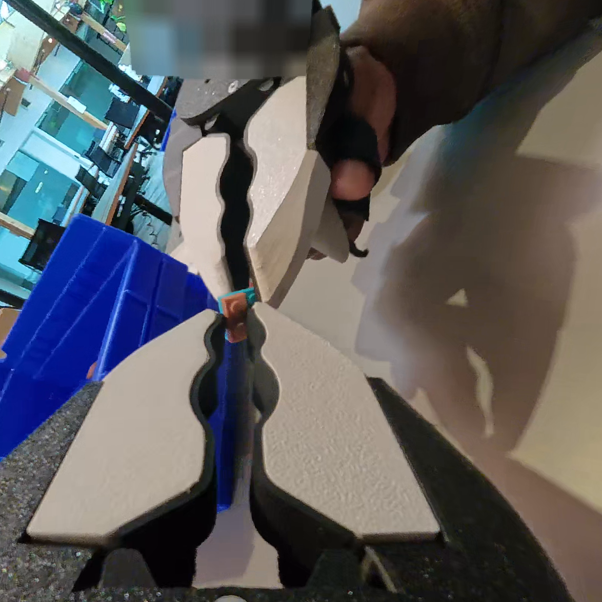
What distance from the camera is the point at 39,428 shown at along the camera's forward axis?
0.238 ft

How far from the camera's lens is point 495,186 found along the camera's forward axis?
0.268 m

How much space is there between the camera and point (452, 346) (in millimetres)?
234

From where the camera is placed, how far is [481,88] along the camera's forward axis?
26.6 centimetres

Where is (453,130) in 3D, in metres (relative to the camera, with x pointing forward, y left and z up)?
(0.322, -0.100, 0.114)

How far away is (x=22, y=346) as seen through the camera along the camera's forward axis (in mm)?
434

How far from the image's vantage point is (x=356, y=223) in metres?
0.226

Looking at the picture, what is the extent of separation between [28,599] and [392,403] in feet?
0.238

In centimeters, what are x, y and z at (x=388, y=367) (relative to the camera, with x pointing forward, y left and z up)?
(25.6, -5.0, -4.3)

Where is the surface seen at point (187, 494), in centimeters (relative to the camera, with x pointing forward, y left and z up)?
(6.4, 1.9, -3.3)

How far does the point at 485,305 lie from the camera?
0.233 metres

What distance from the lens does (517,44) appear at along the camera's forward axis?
0.844ft

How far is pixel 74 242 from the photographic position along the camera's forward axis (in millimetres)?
341
